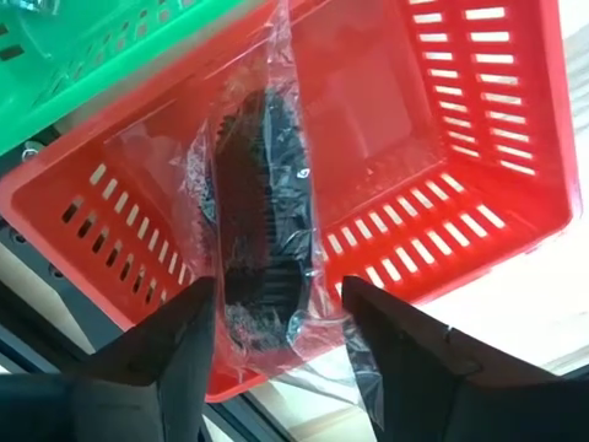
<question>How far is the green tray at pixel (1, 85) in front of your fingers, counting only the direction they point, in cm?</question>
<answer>2.8 centimetres</answer>
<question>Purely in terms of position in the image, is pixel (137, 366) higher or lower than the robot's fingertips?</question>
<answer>lower</answer>
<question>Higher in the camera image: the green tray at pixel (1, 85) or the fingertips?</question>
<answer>the green tray at pixel (1, 85)</answer>
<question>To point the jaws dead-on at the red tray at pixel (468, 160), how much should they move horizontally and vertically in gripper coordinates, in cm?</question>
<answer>8.0 centimetres right, 2.5 centimetres up</answer>
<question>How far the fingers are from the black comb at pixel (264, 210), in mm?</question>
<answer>32 millimetres</answer>
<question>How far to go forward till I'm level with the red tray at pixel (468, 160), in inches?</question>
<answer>2.6 inches</answer>
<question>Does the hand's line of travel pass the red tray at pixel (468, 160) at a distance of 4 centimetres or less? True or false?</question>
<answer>false</answer>
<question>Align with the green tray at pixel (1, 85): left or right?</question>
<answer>left</answer>
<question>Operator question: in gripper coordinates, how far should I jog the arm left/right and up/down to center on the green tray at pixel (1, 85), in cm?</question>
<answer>8.4 centimetres left, 5.4 centimetres up</answer>
